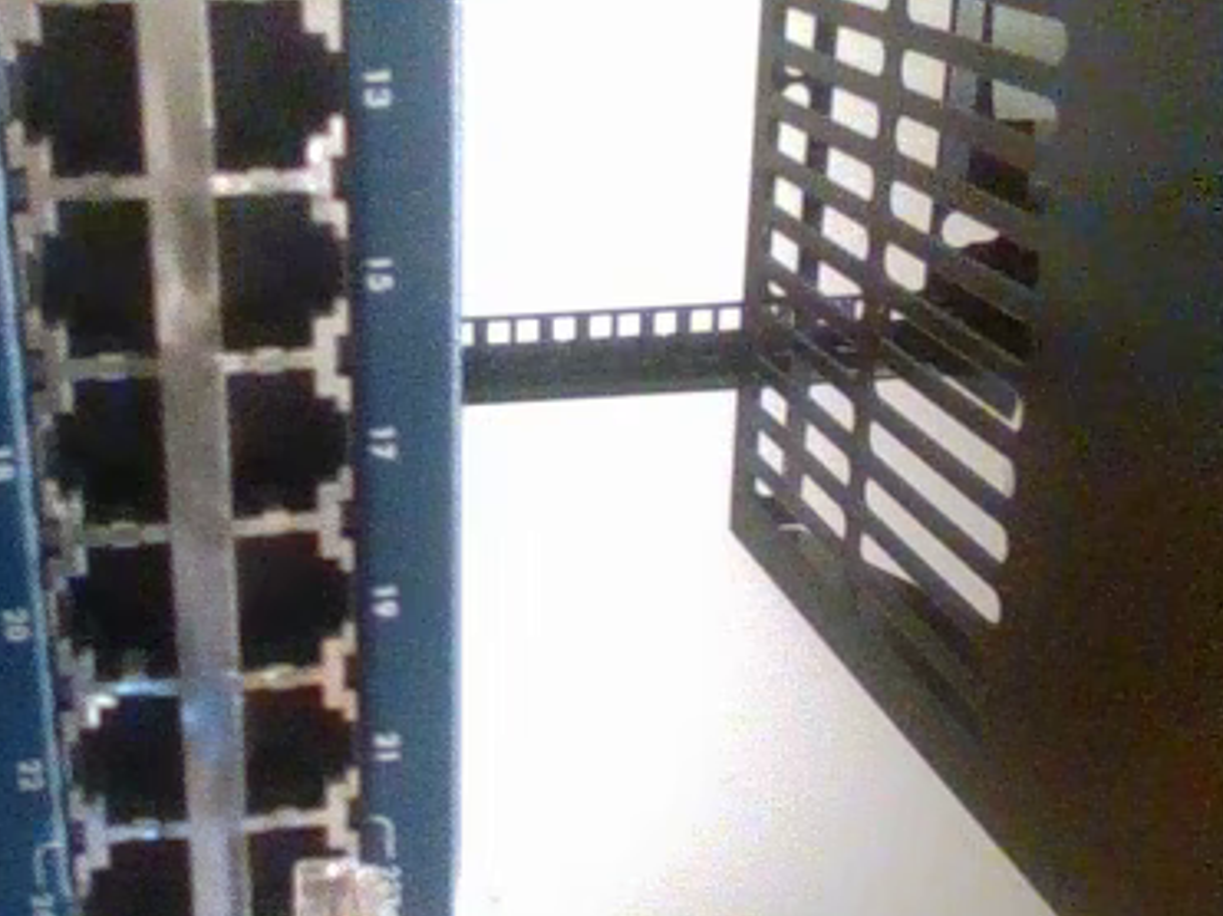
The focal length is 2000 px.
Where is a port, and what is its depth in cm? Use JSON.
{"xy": [288, 426], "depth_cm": 16.7}
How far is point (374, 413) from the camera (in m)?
0.166
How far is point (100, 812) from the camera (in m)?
0.178
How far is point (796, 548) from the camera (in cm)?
58.2
